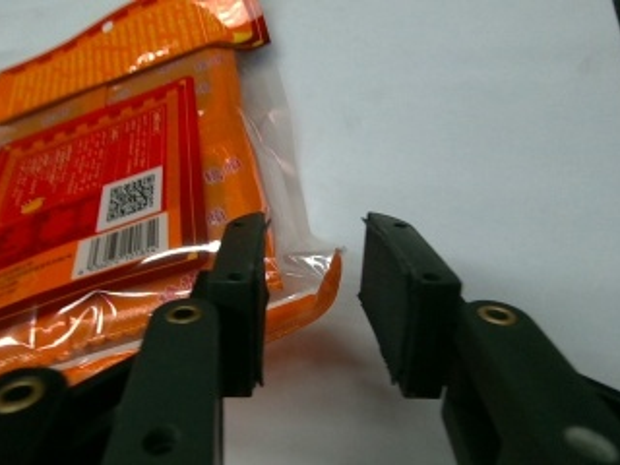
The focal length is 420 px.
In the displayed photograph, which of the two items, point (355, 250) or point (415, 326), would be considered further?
point (355, 250)

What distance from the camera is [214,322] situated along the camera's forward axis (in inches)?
2.66

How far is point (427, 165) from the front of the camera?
0.162 metres

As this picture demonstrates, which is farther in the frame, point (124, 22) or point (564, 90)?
point (124, 22)

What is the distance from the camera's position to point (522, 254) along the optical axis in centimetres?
13.4

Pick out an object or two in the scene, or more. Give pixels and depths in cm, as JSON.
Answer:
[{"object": "packet", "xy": [92, 194], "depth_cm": 16.4}]

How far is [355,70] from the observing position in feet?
0.674

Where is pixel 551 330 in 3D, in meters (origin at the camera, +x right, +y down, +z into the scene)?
(0.066, 0.027, 0.120)

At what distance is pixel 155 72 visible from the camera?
211 millimetres

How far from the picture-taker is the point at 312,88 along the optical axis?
0.672 ft

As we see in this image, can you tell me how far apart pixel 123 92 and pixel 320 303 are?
16.8 centimetres

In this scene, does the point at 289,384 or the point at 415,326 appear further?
the point at 289,384

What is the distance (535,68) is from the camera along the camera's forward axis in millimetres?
180

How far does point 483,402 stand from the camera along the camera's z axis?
6.2 centimetres

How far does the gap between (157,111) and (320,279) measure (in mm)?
126

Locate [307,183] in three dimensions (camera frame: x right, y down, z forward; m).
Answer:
(-0.002, -0.020, 0.169)

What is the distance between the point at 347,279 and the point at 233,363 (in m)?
0.071

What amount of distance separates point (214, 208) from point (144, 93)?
0.304ft
